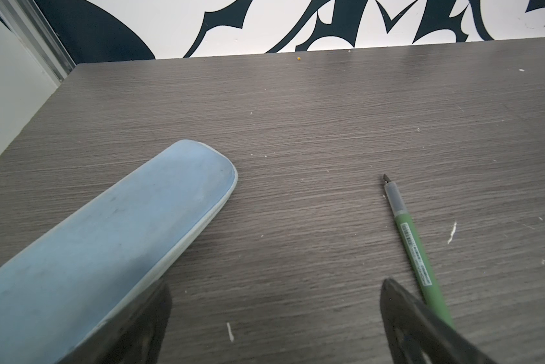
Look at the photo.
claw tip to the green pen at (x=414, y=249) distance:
129mm
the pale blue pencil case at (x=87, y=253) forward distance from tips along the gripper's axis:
34mm
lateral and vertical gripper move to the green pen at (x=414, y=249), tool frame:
Right: 109mm; down: 37mm
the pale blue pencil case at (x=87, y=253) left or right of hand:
Left
